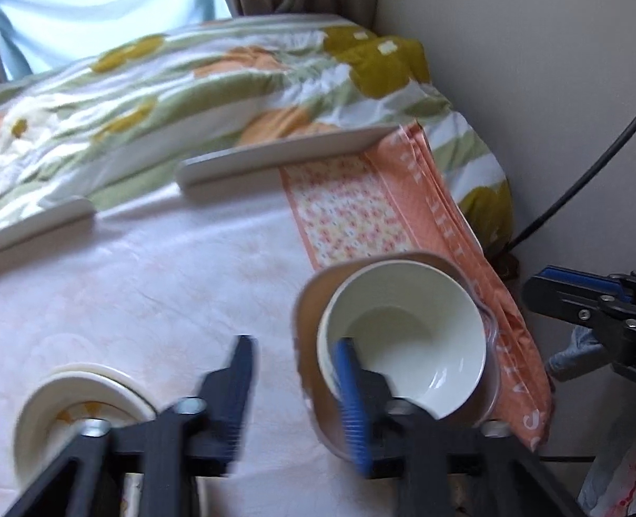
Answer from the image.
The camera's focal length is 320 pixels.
the shallow tan plastic basin at 312,389 z distance from camera (m): 0.197
the desk at 138,279 z distance from camera (m): 0.281
the glossy white round bowl at 406,345 z distance from camera (m): 0.232
